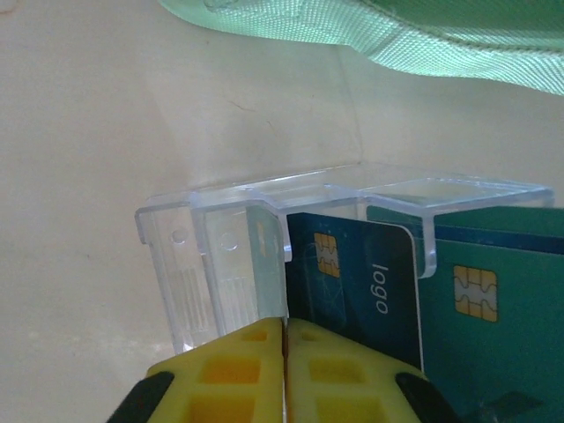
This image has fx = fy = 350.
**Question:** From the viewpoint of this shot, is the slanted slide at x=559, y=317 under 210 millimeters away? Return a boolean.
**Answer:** I can't find the slanted slide in this picture.

